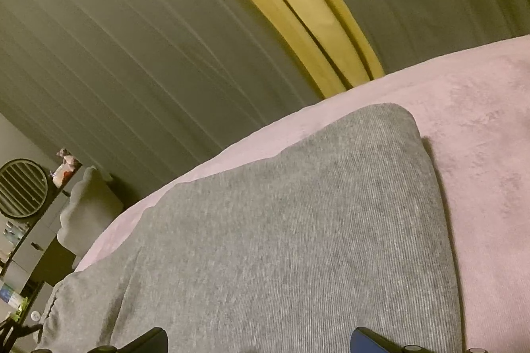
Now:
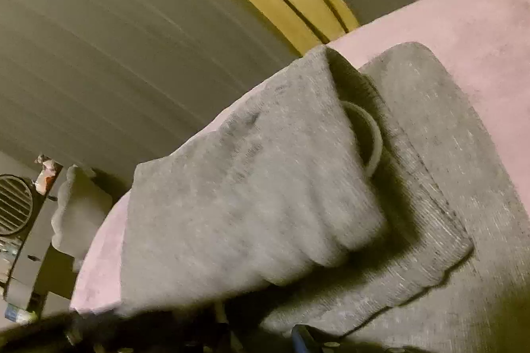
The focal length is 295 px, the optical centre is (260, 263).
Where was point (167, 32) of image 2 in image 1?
[199, 55]
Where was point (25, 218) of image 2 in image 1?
[37, 205]
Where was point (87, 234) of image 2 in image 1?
[92, 235]
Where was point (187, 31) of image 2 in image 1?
[218, 58]
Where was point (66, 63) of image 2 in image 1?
[102, 66]
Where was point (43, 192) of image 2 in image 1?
[58, 185]
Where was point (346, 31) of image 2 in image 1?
[371, 79]
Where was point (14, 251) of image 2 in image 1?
[20, 236]
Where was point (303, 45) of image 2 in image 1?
[328, 89]
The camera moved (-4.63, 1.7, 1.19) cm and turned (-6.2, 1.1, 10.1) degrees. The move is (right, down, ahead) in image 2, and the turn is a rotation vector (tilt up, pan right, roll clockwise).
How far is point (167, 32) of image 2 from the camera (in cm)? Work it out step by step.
In image 1: (199, 55)
Lens distortion: too large to triangulate
Depth by eye ≈ 74.5 cm
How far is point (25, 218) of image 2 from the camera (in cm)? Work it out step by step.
In image 1: (37, 205)
Lens distortion: too large to triangulate
Depth by eye ≈ 143.9 cm
